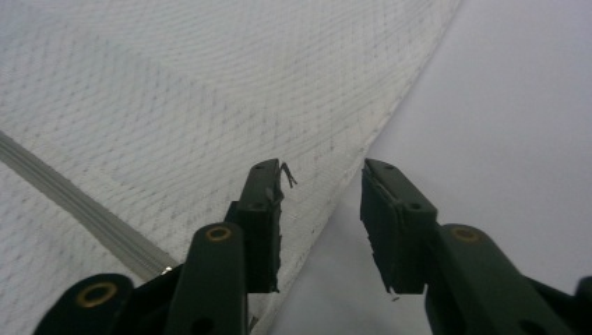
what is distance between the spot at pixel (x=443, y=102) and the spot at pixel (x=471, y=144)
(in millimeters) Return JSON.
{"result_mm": 26}
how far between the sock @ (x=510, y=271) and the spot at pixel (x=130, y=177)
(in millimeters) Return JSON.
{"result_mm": null}
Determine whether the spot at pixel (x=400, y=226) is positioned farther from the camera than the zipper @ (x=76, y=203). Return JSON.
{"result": false}
